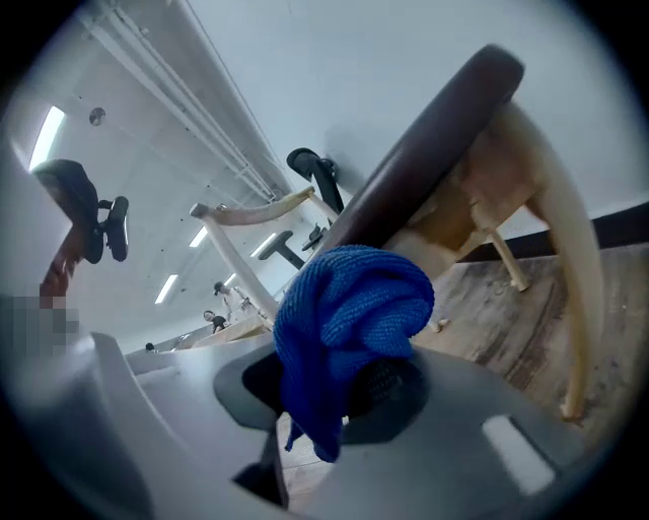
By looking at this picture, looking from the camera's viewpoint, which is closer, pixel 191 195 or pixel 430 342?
pixel 430 342

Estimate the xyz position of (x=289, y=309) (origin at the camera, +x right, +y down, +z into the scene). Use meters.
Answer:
(-0.015, 0.022, 0.065)

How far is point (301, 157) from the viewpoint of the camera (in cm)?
83.2

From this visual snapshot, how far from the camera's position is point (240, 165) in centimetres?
232.3

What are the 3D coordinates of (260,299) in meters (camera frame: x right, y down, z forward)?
(-0.103, 0.064, 0.231)

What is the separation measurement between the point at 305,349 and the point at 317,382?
2.3cm

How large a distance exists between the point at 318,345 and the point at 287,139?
1635mm

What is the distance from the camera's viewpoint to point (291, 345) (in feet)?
0.207

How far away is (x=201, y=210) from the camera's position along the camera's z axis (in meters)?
0.247

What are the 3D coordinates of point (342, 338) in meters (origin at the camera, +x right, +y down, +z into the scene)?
(0.008, 0.036, 0.064)

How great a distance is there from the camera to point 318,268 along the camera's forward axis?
0.067 m

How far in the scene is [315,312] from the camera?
68 millimetres

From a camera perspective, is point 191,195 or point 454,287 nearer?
point 454,287

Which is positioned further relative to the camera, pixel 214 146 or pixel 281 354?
pixel 214 146

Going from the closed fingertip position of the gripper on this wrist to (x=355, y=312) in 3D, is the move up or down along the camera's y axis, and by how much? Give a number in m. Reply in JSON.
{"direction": "up", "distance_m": 0.030}

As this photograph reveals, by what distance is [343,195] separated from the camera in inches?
49.04

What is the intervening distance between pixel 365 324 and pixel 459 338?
51.1 centimetres

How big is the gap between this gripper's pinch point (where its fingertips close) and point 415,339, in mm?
589

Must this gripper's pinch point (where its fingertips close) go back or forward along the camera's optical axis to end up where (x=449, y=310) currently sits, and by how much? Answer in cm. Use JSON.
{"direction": "forward", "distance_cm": 35.9}

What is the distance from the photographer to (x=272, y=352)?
0.063 m

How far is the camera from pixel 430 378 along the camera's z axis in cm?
4.4

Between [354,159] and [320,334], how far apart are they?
89.2 cm

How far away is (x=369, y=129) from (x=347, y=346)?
0.706 metres

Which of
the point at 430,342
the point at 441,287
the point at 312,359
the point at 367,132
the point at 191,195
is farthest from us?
the point at 191,195

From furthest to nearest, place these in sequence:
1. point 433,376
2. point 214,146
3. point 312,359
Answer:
1. point 214,146
2. point 312,359
3. point 433,376

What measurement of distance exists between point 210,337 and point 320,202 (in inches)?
72.87

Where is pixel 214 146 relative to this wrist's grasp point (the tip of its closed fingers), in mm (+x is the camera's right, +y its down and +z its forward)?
(-1568, -1659, 1525)
